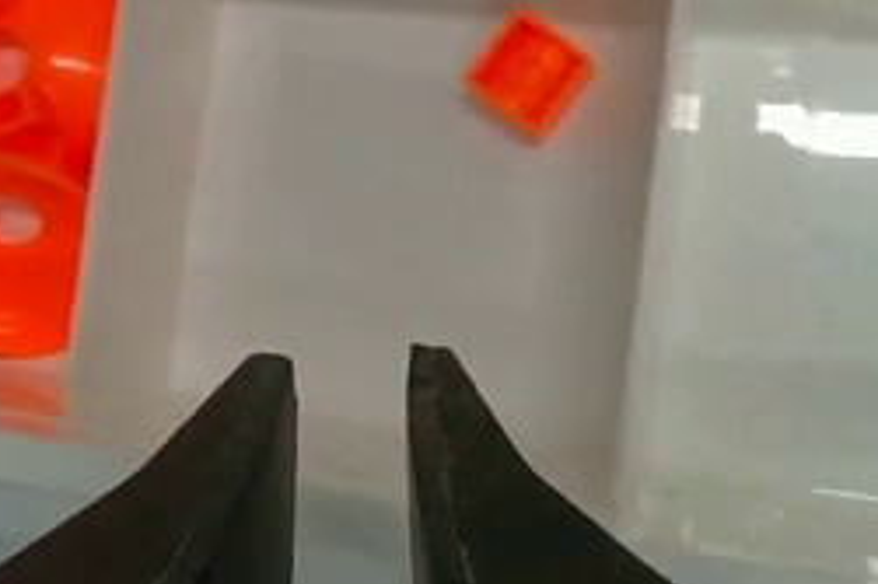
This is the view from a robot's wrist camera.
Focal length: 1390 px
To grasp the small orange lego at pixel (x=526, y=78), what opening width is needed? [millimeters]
17
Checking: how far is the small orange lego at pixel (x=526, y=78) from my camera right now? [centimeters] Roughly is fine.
23
